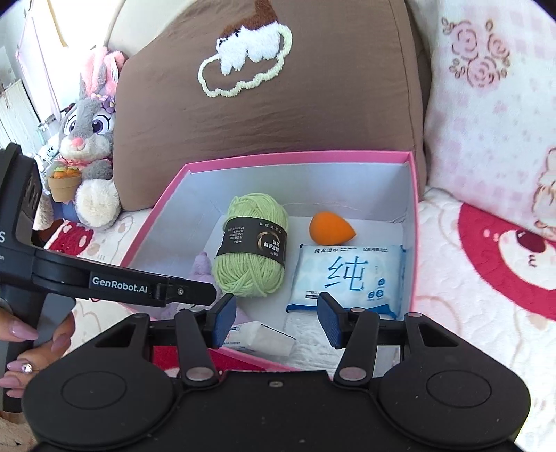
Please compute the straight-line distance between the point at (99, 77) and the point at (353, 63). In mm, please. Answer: 665 millimetres
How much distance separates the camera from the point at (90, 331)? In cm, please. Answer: 35.2 centimetres
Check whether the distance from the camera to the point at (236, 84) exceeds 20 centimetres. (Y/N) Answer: Y
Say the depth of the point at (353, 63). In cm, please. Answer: 20.9 centimetres
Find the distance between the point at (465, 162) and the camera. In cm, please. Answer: 22.9 centimetres
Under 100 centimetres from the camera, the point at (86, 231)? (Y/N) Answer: Y
